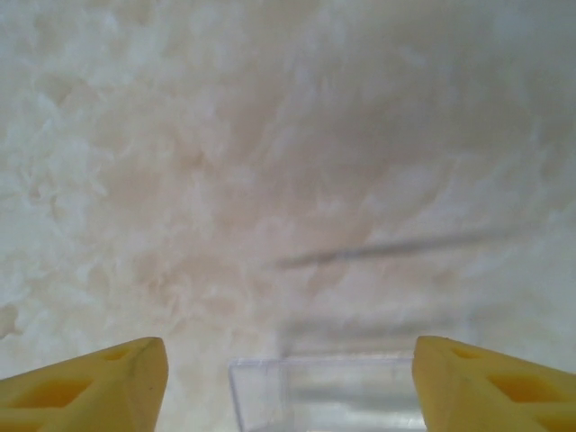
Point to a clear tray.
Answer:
(324, 391)

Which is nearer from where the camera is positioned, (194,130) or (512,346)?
(512,346)

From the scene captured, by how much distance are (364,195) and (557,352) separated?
12.1 cm

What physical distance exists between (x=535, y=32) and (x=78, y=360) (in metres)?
0.235

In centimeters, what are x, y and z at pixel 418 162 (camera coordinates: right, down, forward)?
(7.2, -3.2, 19.4)

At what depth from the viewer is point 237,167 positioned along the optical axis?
0.229m

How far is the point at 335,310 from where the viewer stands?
204mm

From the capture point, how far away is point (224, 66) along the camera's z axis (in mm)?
236

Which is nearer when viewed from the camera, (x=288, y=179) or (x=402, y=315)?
(x=402, y=315)

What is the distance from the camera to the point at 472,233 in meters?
0.184

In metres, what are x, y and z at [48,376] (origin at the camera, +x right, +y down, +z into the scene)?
(-0.048, 0.031, 0.070)

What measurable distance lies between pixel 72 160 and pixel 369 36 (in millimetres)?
236

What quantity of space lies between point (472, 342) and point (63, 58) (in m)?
0.354

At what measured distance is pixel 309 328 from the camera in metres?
0.208

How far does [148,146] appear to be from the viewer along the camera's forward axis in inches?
9.95

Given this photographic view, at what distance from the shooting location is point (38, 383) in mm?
68

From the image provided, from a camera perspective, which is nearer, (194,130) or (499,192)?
(499,192)

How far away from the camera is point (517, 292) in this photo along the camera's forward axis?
0.575 ft
